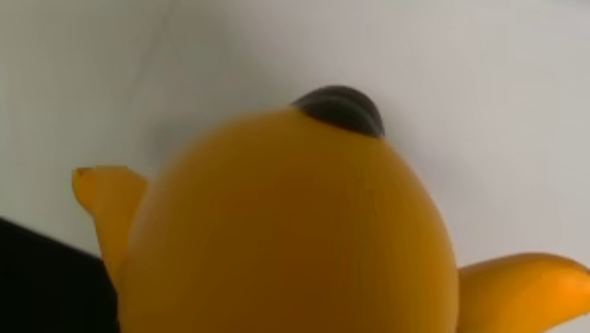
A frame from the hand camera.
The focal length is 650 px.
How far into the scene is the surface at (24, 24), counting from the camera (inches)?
8.6
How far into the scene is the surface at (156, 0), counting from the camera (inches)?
8.7
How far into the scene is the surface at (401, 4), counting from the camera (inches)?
8.7
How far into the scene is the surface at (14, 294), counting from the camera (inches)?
8.1
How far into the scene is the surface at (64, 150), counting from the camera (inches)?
8.1
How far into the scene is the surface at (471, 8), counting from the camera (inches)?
8.6
